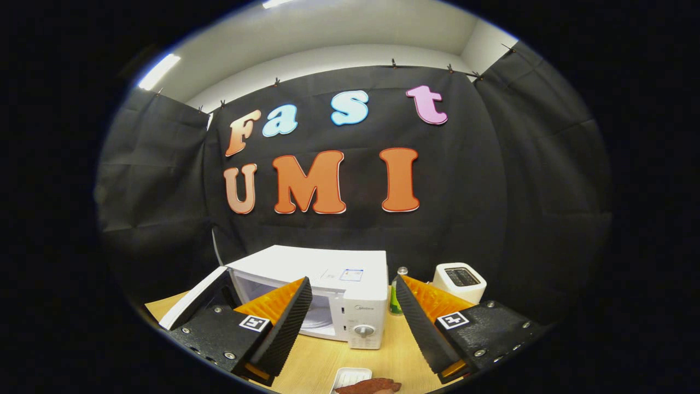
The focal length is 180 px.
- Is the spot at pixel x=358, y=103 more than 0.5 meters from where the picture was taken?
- Yes
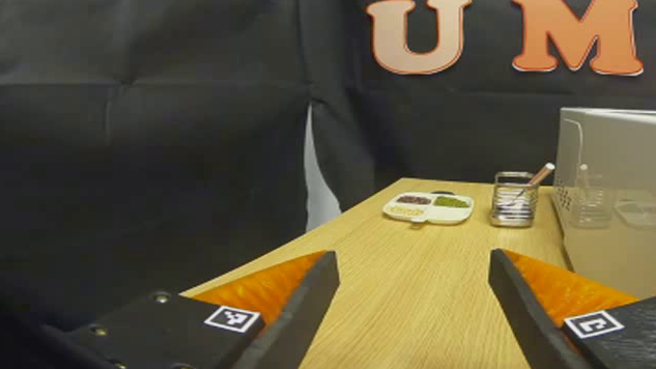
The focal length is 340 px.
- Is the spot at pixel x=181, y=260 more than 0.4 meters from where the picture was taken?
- Yes
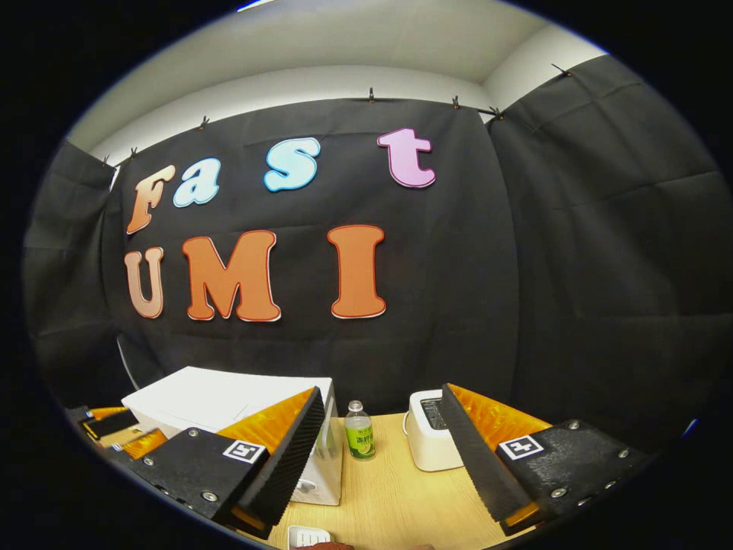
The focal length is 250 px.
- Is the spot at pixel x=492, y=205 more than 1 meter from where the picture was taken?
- No
